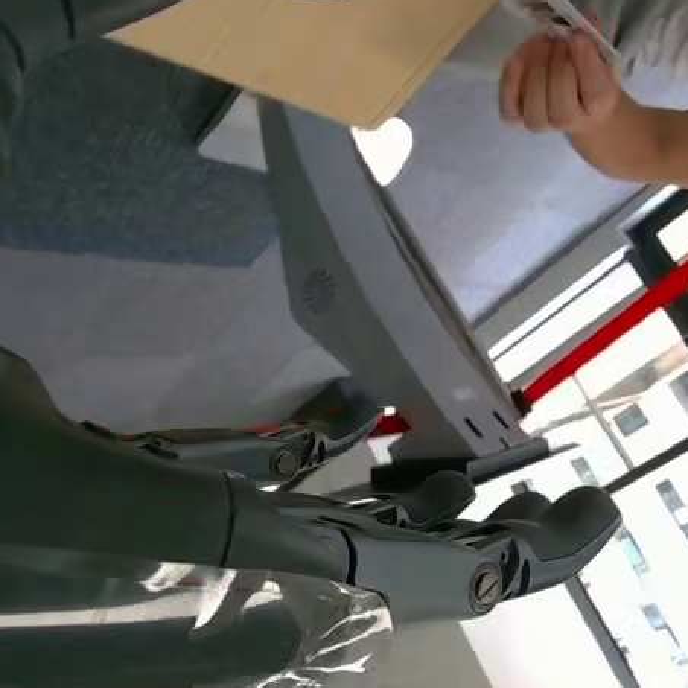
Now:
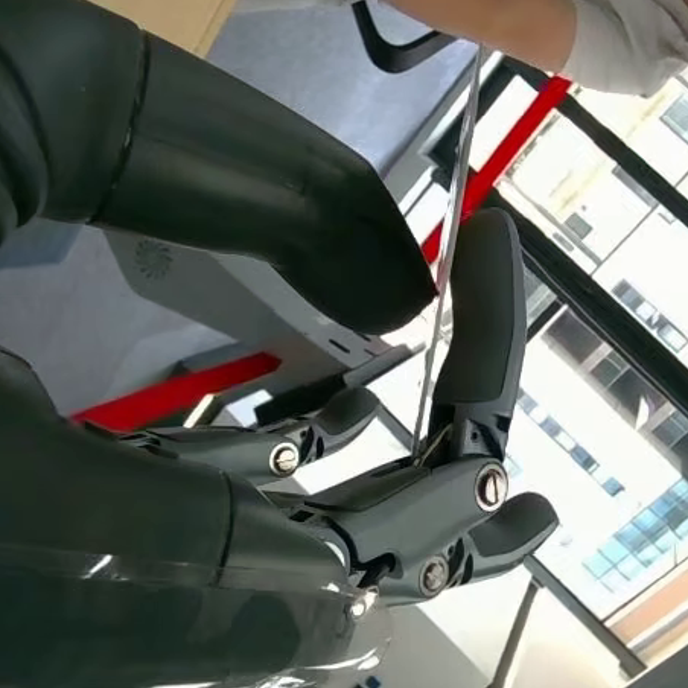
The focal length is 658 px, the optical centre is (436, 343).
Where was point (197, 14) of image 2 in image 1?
[381, 89]
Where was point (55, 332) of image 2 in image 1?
[228, 328]
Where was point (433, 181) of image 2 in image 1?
[624, 261]
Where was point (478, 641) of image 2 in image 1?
out of view
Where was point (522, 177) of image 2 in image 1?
out of view
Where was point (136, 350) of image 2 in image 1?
[295, 357]
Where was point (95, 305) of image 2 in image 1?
[267, 310]
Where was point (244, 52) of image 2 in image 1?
[456, 102]
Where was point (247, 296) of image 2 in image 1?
[393, 350]
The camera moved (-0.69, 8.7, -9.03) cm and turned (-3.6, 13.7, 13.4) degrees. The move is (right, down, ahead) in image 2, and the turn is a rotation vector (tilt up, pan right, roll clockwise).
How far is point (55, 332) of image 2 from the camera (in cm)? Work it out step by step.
Same point in image 1: (228, 328)
Lens distortion: small
Corrected for the turn = (228, 328) rotated by (3.6, -13.7, -13.4) degrees = (35, 357)
Shift in y = 357 − 332 = 25 px
Pixels from centre = 357 − 343 = 14 px
Depth = (focal length × move down − pixels from centre × move ahead) ÷ shift = (658 × 8.7 − 14 × (-9.03)) ÷ 25 = (5724.6 − (-126.42)) ÷ 25 = 5851.02 ÷ 25 = 234.0 cm
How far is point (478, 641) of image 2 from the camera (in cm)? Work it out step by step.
Same point in image 1: out of view, so can't triangulate
Depth ≈ 338.4 cm
